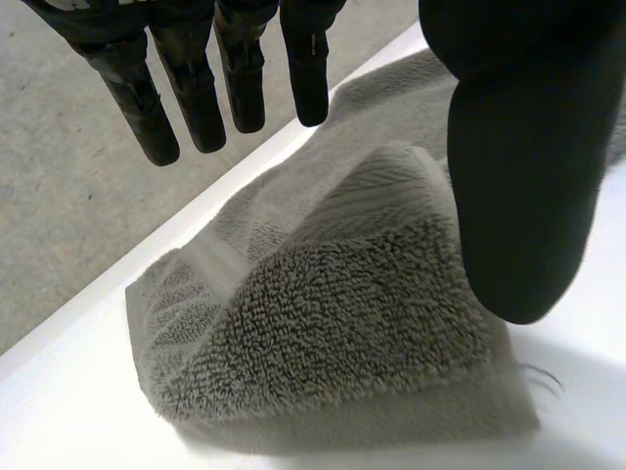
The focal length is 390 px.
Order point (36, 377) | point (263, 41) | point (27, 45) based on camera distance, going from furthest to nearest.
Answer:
point (263, 41), point (27, 45), point (36, 377)

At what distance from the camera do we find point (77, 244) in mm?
575

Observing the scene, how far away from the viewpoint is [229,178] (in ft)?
2.062

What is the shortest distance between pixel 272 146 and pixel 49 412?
48.1 centimetres

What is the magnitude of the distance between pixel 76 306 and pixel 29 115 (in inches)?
10.78

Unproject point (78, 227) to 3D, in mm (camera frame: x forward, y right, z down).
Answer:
(573, -354, -16)

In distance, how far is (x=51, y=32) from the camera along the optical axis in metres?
0.527

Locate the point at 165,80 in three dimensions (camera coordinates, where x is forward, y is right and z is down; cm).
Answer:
(60.5, -23.5, -25.0)

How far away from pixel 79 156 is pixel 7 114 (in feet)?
0.314

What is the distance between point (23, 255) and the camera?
0.543m

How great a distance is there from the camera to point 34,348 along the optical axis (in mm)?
456

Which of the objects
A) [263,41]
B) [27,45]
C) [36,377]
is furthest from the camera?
[263,41]

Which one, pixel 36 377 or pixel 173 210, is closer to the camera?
pixel 36 377

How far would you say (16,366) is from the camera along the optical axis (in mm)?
439

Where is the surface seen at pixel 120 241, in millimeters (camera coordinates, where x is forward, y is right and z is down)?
(604, -305, 5)

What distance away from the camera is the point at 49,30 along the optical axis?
0.525 m

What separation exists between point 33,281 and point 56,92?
273 mm

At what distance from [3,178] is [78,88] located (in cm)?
16.2

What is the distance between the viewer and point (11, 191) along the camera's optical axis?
52.7 centimetres

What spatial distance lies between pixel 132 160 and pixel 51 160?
0.107 m

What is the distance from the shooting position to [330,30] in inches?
29.06

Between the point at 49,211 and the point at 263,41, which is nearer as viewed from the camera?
the point at 49,211

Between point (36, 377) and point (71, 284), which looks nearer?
point (36, 377)
